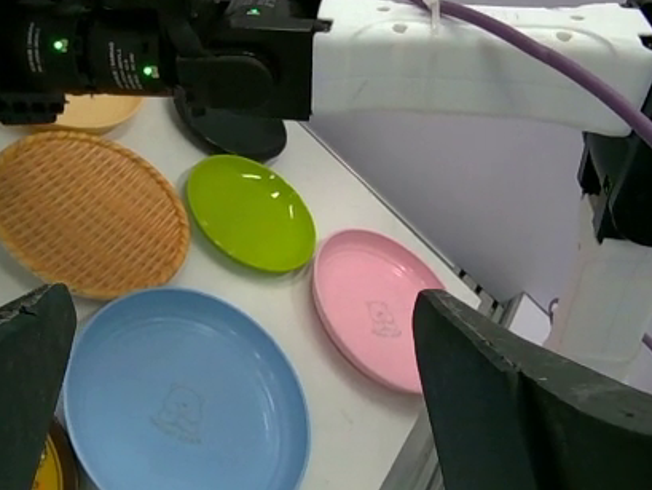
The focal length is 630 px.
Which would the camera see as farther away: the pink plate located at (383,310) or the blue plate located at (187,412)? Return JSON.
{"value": "pink plate"}
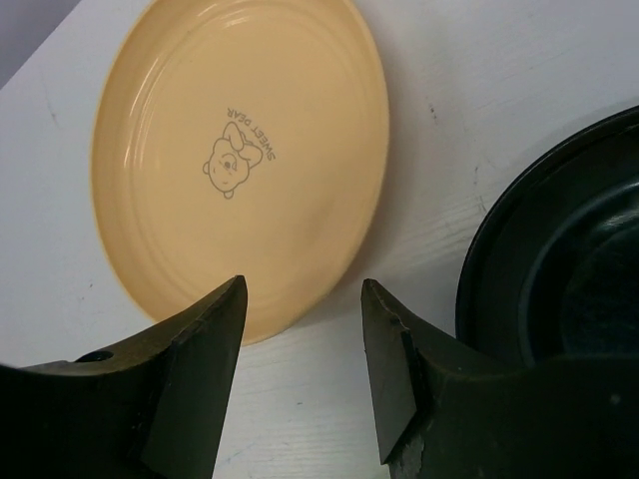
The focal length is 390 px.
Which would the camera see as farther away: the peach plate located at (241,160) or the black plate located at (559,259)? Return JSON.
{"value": "peach plate"}
